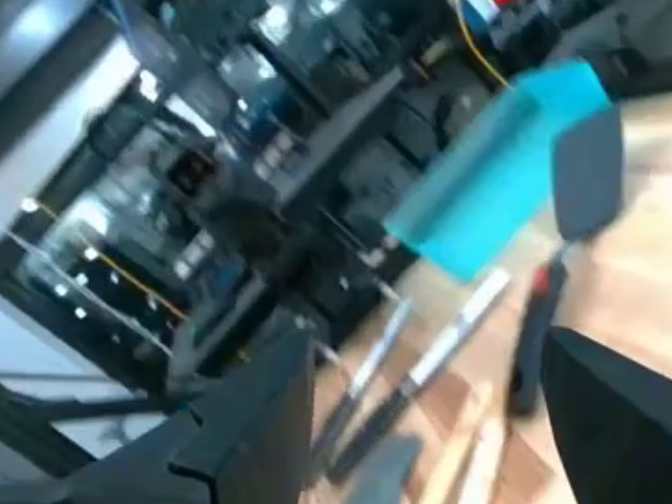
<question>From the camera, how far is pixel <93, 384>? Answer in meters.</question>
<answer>3.616</answer>
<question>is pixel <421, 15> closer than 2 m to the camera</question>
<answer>no</answer>
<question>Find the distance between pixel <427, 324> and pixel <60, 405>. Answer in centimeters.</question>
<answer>46.4</answer>
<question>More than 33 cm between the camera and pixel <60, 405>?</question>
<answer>yes</answer>
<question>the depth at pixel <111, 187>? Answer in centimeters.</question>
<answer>369.1</answer>
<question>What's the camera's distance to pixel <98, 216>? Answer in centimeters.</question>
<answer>370.0</answer>
